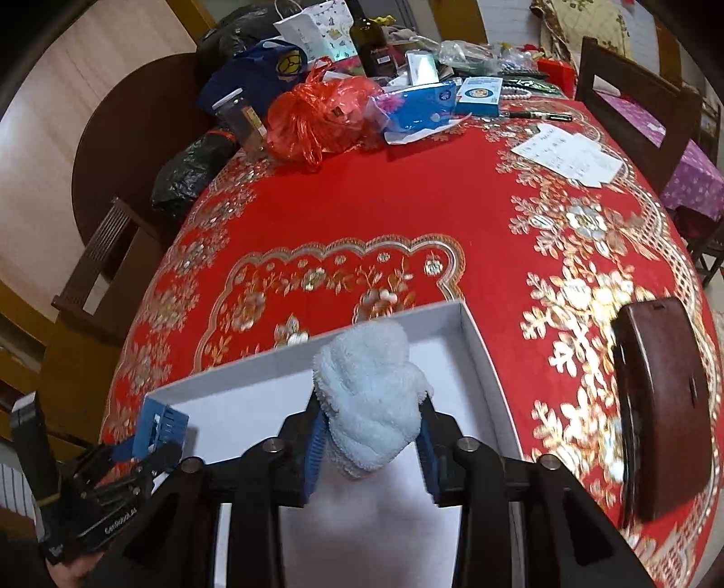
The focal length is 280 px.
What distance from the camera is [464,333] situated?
0.183 metres

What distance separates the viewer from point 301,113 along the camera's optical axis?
1.147 feet

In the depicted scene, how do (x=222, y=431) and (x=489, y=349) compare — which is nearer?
(x=489, y=349)

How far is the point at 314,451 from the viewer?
0.079m

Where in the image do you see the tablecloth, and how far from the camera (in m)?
(407, 204), 0.280 m

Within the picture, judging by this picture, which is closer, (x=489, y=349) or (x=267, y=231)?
(x=489, y=349)

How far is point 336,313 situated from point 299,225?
0.489ft

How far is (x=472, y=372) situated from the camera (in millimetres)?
175

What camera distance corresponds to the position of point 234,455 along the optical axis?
20.4 centimetres

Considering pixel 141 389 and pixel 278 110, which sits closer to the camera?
pixel 141 389

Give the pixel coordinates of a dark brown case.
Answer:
(661,407)

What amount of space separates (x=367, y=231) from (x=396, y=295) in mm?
89

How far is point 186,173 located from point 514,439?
873mm

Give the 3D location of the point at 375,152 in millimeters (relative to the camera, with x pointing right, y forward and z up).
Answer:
(17, 360, 252)

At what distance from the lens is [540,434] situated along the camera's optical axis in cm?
14.4

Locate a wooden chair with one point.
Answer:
[634,95]

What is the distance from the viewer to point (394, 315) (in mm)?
182

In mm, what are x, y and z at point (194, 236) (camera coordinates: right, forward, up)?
(-321, 439, 160)

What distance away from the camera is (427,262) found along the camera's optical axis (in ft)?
0.772

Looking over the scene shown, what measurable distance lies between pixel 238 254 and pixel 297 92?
0.947 ft
